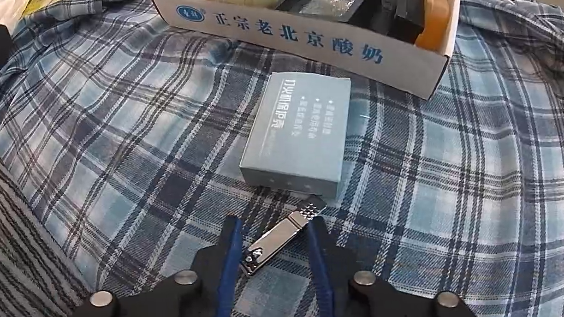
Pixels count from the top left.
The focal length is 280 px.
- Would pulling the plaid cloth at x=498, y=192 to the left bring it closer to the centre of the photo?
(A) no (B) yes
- B
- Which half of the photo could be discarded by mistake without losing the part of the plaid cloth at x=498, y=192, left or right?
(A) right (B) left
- B
